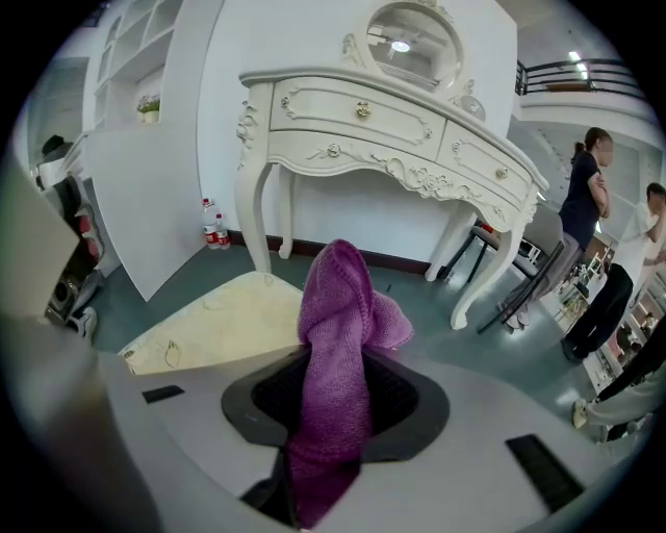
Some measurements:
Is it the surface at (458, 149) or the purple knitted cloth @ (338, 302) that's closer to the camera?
Looks like the purple knitted cloth @ (338, 302).

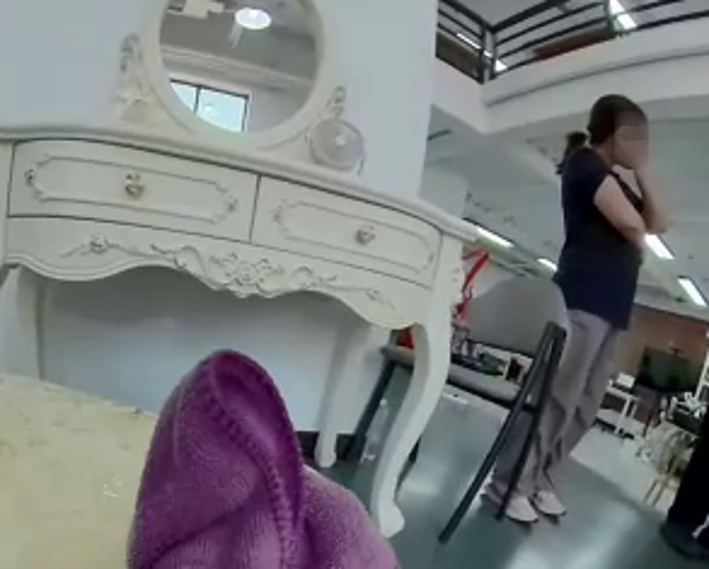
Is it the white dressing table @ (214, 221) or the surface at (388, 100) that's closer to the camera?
Looks like the white dressing table @ (214, 221).

